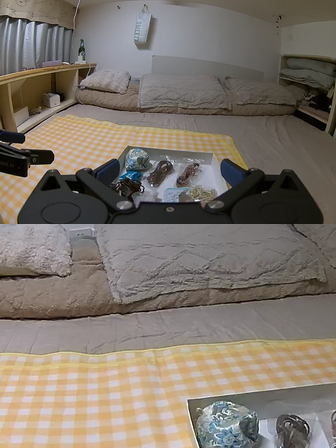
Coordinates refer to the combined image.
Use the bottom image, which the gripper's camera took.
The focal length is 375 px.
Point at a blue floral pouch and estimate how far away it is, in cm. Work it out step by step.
Position in the image: (226, 429)
Edges: (197, 438), (258, 419)
Apparent size = √((258 - 197)² + (438 - 419)²) = 64 px
True size ≈ 8.5 cm
Distance from the camera = focal length × true size / apparent size = 375 × 8.5 / 64 = 49.8 cm
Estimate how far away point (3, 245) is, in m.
0.92
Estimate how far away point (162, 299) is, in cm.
105.1
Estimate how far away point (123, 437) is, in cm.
53.7
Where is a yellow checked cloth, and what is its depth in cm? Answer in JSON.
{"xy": [30, 409], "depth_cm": 57.6}
